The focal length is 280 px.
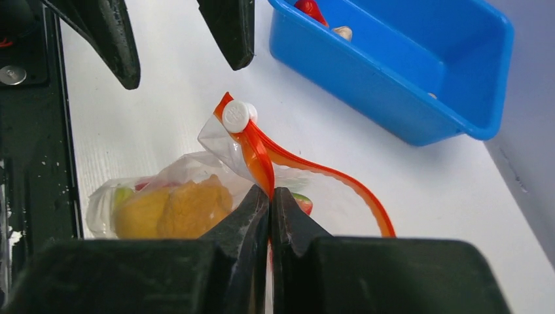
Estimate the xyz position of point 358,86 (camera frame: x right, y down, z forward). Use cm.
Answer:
(13.0, -10.8, 43.9)

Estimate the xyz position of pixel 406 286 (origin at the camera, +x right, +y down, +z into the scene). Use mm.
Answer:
(14, 14, 31)

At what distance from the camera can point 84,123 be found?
372 millimetres

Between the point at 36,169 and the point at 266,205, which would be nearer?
the point at 266,205

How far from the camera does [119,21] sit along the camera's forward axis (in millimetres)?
107

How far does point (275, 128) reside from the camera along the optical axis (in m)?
0.446

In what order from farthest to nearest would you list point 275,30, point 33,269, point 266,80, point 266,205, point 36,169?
1. point 266,80
2. point 275,30
3. point 36,169
4. point 266,205
5. point 33,269

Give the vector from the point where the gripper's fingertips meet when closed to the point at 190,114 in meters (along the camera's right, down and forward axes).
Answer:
(-0.124, -0.080, 0.267)

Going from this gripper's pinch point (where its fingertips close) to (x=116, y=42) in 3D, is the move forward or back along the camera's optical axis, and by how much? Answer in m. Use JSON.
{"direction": "back", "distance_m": 0.040}

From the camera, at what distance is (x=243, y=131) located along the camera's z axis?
5.28 inches

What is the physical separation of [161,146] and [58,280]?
0.382m

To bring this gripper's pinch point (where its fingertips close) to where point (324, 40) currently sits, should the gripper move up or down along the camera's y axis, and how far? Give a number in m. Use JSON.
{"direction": "up", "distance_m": 0.176}

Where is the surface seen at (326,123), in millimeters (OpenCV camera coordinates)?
(85, -53, 475)

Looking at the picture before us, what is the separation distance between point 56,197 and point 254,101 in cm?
29.2

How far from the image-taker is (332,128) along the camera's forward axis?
47.5cm

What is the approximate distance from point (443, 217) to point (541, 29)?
1.244 ft

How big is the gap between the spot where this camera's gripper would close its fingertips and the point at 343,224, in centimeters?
29.5

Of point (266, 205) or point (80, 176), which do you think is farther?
point (80, 176)

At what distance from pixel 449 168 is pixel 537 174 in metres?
0.182

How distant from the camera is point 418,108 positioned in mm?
410

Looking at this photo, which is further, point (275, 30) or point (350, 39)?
point (350, 39)

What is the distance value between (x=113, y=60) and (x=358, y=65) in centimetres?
35.0

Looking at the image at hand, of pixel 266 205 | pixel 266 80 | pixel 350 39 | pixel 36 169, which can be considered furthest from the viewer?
pixel 350 39

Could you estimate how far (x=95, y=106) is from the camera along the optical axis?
38.3 centimetres

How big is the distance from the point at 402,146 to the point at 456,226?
16.1 cm

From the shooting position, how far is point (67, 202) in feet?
1.098

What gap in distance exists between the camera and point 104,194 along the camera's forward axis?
1.116ft
